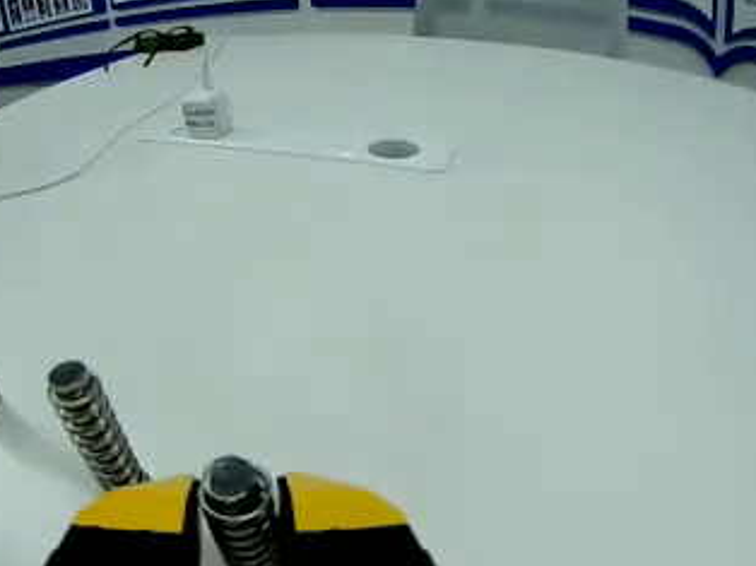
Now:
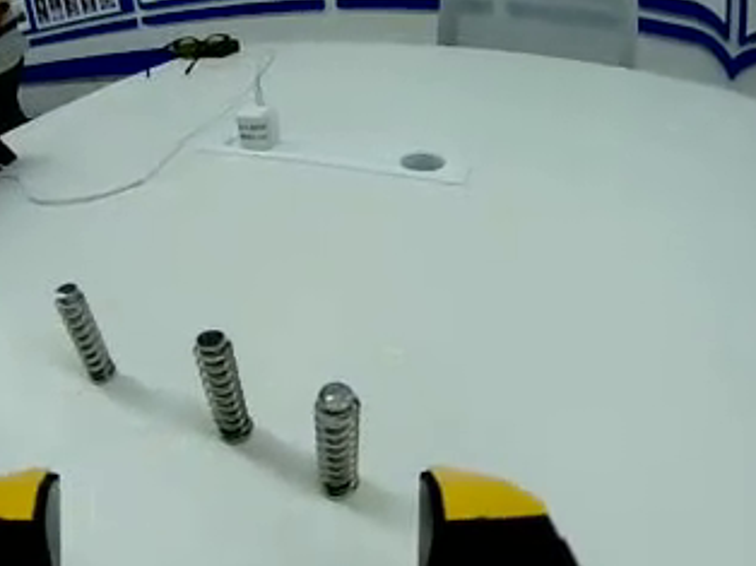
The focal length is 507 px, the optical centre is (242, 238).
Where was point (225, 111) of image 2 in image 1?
[173, 99]
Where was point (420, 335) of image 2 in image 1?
[382, 361]
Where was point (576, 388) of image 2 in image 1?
[590, 431]
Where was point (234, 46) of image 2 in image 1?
[198, 40]
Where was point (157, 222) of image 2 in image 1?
[81, 220]
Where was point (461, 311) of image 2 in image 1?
[437, 328]
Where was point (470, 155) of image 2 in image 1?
[446, 142]
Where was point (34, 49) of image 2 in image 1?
[5, 51]
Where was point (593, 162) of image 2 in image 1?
[588, 151]
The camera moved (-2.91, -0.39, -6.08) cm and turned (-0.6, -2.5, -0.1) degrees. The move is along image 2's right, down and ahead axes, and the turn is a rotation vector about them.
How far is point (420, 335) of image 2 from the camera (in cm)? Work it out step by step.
Match in image 1: (382, 361)
Lens distortion: too large to triangulate
Depth by eye ≈ 25.5 cm
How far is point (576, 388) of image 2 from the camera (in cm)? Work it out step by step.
Match in image 1: (590, 431)
Lens distortion: too large to triangulate
Depth by eye ≈ 19.8 cm
